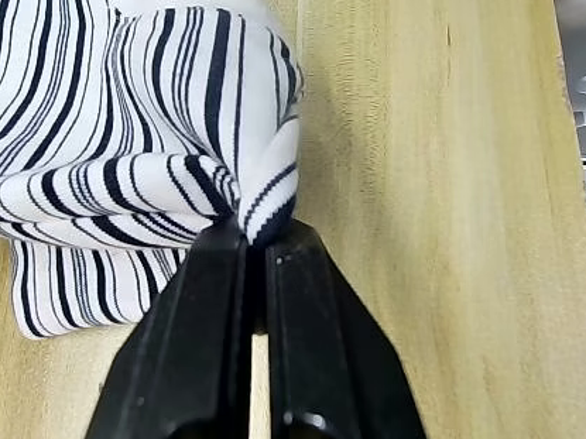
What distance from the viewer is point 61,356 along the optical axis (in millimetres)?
154

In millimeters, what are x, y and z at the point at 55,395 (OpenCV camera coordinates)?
(-85, 63, 152)

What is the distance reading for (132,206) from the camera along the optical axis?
12.8 centimetres

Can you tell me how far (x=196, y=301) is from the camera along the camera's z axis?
0.06 metres

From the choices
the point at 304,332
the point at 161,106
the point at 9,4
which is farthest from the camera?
the point at 9,4

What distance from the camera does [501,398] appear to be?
0.14 meters

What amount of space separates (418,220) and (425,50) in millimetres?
71

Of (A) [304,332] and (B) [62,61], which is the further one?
(B) [62,61]

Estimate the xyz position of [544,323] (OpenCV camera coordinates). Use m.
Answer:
(0.083, 0.035, 0.148)

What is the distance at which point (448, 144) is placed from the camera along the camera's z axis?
16.2 centimetres

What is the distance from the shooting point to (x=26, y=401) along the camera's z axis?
153 mm

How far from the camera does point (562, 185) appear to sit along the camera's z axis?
15.7 centimetres

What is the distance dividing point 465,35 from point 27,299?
0.647ft

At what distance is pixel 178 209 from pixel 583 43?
195 mm

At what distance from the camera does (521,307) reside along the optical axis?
0.490 ft

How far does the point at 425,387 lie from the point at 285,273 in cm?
10.0

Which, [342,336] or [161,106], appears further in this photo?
[161,106]

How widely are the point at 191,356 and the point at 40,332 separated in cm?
12.7

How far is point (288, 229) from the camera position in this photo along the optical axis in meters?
0.08

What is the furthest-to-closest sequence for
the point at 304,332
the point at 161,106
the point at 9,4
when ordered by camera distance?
1. the point at 9,4
2. the point at 161,106
3. the point at 304,332

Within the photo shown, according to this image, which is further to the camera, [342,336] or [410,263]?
[410,263]

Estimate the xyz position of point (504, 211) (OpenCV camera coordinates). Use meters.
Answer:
(0.075, -0.003, 0.156)

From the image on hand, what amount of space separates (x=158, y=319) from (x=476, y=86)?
15.3cm
